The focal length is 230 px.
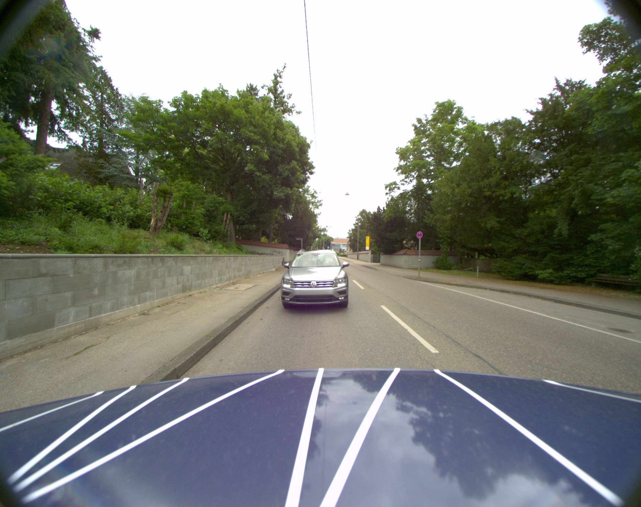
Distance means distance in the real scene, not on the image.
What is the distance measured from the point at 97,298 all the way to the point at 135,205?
7.12m

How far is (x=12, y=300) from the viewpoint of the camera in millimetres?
2839

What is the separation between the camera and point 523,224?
46.7ft

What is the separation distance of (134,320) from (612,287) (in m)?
18.5

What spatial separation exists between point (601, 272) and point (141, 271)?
18109 mm

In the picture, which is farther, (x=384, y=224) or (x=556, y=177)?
(x=384, y=224)

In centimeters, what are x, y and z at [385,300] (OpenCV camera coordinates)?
(215, 150, 760)

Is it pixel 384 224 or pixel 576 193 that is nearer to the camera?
pixel 576 193

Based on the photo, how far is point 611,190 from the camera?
8.65 metres

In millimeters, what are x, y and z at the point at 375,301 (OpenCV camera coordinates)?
(1759, 1499, 7411)

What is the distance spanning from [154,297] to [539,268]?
689 inches

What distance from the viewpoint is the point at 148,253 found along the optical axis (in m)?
7.53

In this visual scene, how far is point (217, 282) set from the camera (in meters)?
8.42

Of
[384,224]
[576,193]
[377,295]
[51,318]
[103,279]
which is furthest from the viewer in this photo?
[384,224]

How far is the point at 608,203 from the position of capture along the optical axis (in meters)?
7.60

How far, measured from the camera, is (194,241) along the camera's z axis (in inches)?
471

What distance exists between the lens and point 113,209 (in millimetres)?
8349

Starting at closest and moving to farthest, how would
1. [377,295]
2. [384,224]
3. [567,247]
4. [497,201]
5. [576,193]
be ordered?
[377,295], [576,193], [567,247], [497,201], [384,224]

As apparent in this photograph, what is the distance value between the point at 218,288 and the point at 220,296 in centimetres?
117

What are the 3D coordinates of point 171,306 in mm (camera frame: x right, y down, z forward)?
(-3906, 1303, 5840)

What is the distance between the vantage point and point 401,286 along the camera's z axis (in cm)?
1131

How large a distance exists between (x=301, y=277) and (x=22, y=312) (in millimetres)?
4501

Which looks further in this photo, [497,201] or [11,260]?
[497,201]
